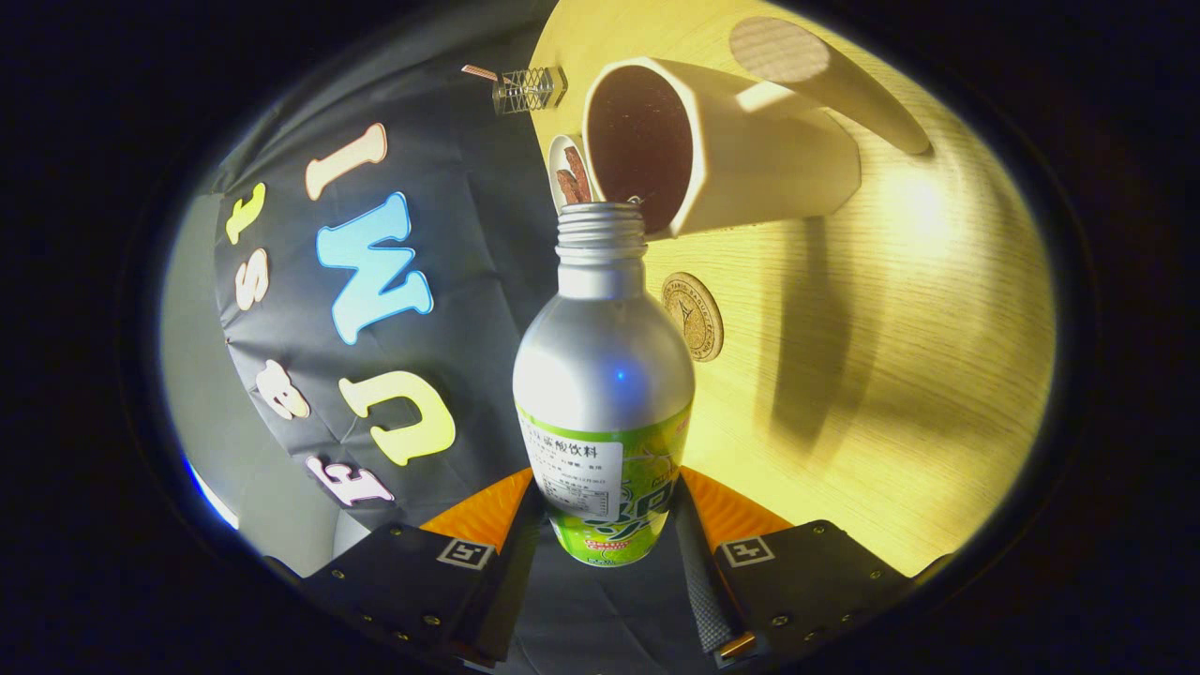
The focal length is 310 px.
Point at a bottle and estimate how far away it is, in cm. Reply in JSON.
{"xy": [602, 368], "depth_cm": 8.3}
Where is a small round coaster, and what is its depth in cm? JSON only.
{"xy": [689, 303], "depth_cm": 30.9}
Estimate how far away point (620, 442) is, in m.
0.087
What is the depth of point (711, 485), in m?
0.119
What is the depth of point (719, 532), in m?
0.083
